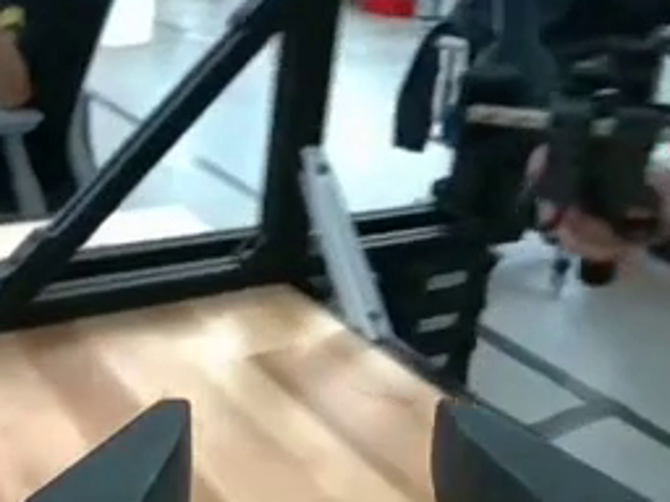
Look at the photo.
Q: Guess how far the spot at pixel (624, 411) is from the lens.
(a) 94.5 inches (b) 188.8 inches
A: (a) 94.5 inches
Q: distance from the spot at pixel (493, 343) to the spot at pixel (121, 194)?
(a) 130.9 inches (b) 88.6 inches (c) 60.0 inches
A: (b) 88.6 inches
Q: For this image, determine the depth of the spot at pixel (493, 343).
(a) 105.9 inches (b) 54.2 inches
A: (a) 105.9 inches
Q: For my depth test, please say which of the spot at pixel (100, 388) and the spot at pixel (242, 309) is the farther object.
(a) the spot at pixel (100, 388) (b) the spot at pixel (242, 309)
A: (b) the spot at pixel (242, 309)
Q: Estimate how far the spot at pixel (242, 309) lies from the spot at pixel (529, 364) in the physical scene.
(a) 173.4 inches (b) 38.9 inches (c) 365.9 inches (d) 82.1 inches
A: (d) 82.1 inches
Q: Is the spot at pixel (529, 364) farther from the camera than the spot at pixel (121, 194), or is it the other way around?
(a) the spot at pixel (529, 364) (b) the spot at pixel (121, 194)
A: (a) the spot at pixel (529, 364)
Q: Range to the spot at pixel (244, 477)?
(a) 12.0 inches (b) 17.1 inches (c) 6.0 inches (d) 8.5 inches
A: (b) 17.1 inches
